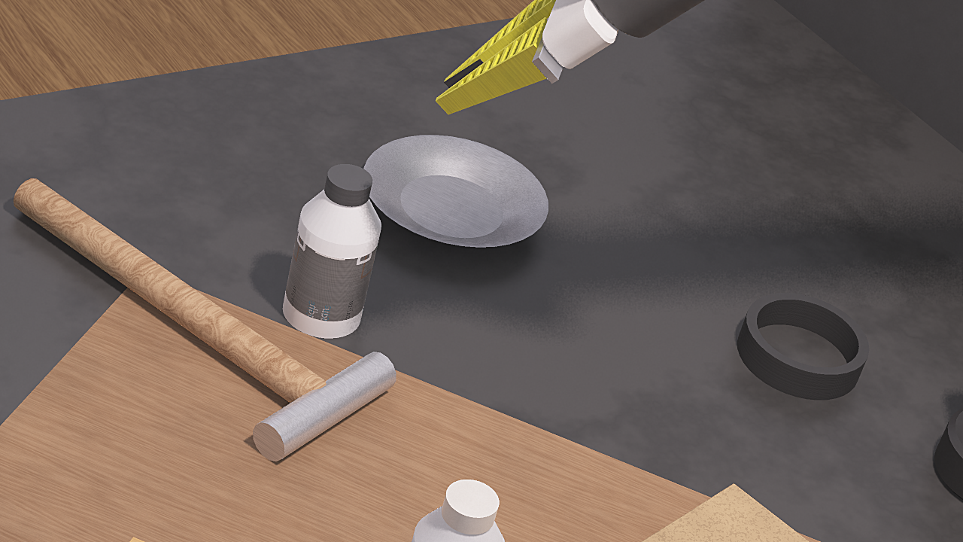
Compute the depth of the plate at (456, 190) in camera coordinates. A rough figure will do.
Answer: Roughly 5 ft from the viewpoint.
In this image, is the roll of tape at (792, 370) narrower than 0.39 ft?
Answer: yes
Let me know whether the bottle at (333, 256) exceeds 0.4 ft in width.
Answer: no
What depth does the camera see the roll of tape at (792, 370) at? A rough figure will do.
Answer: About 5 ft from the camera.
